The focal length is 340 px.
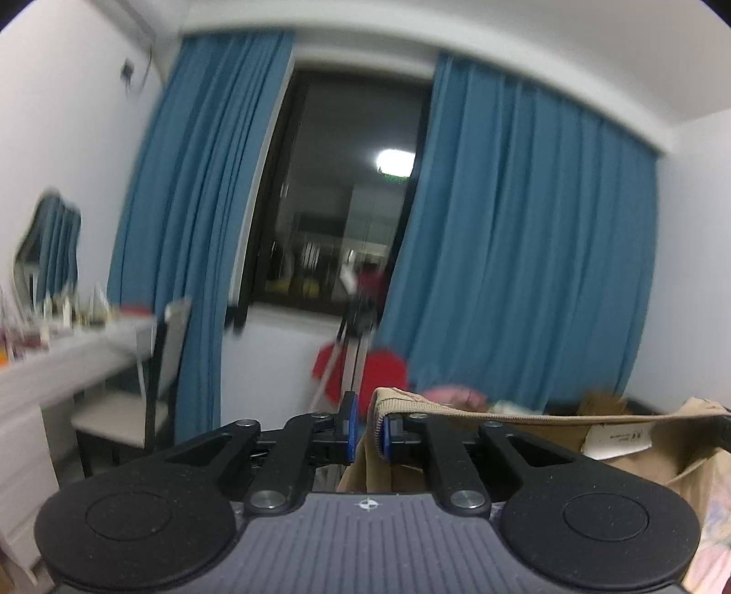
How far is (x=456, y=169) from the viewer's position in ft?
4.83

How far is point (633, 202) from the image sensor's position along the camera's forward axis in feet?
4.87

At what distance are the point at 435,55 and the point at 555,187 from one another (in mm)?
979

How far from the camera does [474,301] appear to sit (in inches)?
60.91

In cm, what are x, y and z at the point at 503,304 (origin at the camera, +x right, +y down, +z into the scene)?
(67.0, -5.3, 159.2)

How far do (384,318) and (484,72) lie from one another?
1459mm

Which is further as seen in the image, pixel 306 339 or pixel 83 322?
pixel 306 339

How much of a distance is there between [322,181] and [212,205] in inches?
23.58

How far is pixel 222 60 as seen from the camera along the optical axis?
1337mm

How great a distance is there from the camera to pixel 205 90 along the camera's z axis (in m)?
1.39

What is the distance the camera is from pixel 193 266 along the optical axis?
1.45m

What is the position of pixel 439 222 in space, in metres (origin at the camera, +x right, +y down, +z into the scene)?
(0.334, -0.433, 1.521)

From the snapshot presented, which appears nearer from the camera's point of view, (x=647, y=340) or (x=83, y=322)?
(x=83, y=322)

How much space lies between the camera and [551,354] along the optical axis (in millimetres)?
1597

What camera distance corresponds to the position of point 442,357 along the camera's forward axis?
159.7cm

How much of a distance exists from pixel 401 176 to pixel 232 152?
884mm
